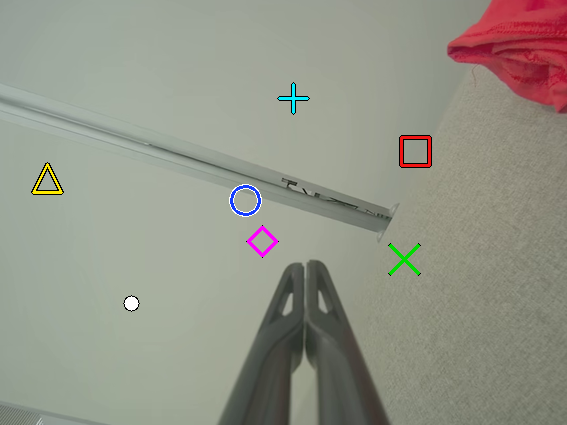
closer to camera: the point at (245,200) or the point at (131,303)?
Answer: point at (245,200)
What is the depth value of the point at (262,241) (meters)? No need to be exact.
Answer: 0.82
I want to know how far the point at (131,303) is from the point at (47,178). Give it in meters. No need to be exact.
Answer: 0.38
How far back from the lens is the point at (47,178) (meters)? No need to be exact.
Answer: 0.78
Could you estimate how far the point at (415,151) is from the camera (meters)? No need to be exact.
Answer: 0.72
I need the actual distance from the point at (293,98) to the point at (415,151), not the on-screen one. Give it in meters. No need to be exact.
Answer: 0.29
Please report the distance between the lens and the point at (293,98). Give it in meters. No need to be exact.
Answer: 0.69
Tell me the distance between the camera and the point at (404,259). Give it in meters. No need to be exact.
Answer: 0.35
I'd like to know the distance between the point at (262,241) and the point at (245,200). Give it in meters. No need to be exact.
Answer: 0.11
